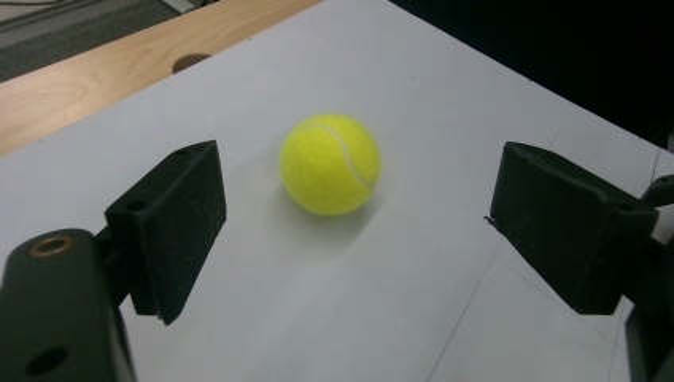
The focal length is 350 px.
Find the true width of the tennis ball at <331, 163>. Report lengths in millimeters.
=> Around 63 mm, I'd say.
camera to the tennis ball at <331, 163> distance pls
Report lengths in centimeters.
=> 20.1 cm from the camera.
